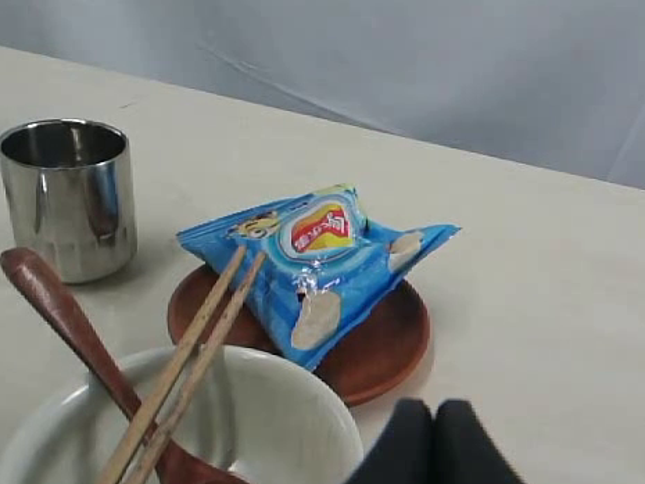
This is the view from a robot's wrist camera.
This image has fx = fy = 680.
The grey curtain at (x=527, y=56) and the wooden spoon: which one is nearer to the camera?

wooden spoon

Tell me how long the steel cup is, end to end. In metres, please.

0.098

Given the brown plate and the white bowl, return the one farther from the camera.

brown plate

